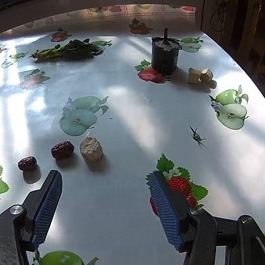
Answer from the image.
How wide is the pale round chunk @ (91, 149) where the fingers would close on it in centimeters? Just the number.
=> 2.7
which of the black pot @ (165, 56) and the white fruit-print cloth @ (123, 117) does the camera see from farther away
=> black pot
